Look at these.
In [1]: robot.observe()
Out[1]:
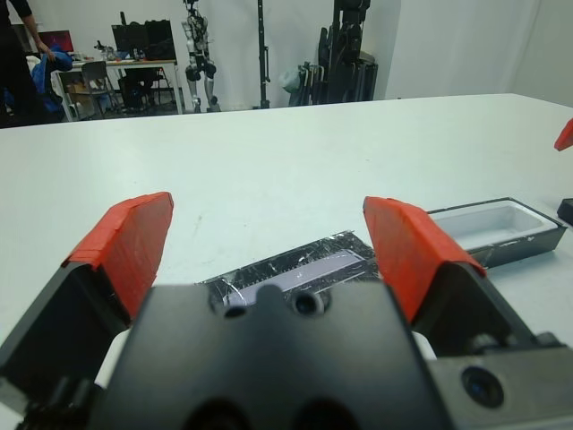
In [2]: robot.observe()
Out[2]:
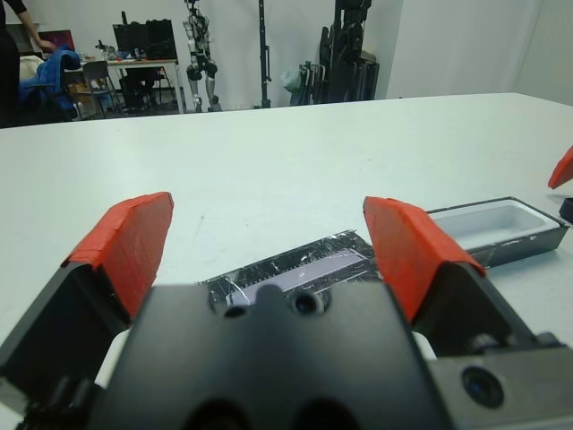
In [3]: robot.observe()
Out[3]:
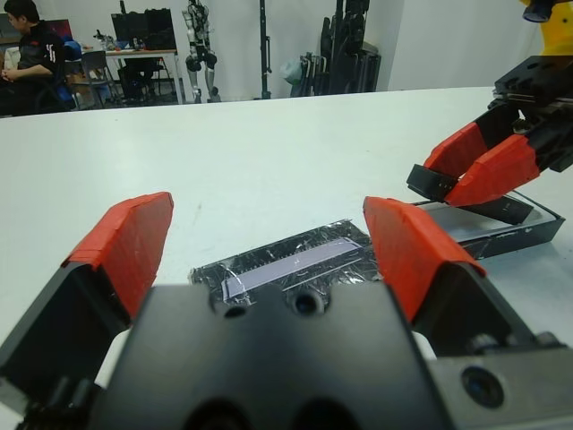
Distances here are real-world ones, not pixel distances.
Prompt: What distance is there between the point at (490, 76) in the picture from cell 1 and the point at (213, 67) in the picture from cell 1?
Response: 1.70 m

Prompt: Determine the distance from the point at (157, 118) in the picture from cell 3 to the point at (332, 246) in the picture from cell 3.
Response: 0.43 m

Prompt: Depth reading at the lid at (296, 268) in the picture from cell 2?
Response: 0.17 m

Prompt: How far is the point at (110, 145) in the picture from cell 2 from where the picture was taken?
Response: 0.41 m

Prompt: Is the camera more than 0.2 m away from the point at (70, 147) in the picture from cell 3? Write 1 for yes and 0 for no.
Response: 1

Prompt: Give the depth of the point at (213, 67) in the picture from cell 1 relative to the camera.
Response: 1.62 m

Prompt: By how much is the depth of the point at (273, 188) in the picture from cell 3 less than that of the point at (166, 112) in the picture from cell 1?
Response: 1.96 m

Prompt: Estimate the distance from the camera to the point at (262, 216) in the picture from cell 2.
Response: 0.25 m

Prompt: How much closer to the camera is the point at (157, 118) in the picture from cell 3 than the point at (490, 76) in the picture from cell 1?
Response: 1.16 m

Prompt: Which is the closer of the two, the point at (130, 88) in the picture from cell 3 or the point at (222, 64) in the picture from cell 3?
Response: The point at (222, 64) in the picture from cell 3

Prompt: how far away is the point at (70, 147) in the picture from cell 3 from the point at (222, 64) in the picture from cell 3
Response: 1.64 m

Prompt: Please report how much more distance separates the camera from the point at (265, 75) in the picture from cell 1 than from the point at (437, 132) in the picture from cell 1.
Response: 1.20 m

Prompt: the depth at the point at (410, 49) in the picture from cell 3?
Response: 1.56 m

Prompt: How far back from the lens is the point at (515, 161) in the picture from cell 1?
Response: 0.36 m

